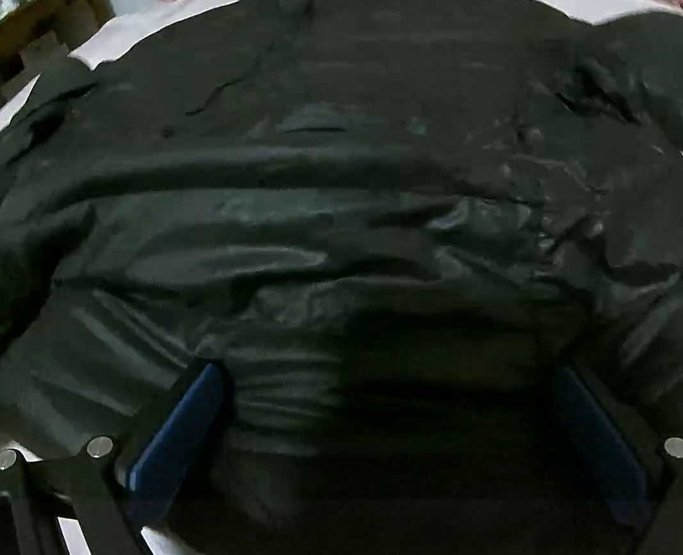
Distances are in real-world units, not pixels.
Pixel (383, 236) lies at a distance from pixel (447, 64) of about sixteen centimetres.
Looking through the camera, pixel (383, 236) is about thirteen centimetres away.
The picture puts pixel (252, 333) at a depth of thirteen centimetres.
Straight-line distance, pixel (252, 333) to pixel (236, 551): seven centimetres.
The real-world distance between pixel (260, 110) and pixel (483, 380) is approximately nineteen centimetres.
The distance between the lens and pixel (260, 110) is twenty-one centimetres.
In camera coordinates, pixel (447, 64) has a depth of twenty-three centimetres.
